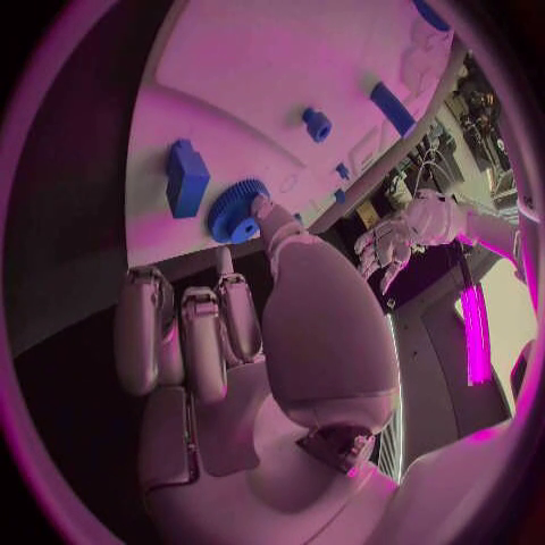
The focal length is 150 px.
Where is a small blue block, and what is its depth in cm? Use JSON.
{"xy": [187, 173], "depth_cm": 5.2}
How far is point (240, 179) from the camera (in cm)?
11.1
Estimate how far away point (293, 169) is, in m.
0.141
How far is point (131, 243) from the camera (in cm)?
8.1
